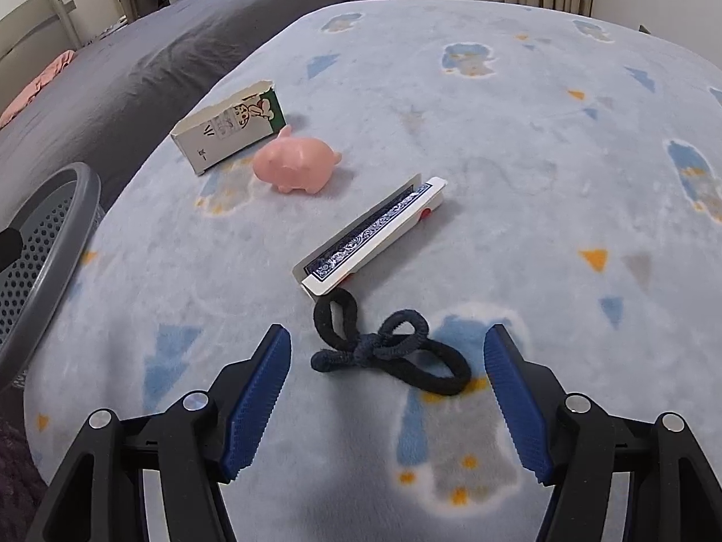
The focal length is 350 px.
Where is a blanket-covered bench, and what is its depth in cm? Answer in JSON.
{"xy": [557, 136], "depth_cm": 21.7}
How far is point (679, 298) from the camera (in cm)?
13.8
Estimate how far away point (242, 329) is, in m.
0.159
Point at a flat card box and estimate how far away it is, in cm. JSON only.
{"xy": [375, 233], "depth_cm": 16.4}
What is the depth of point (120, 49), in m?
0.605
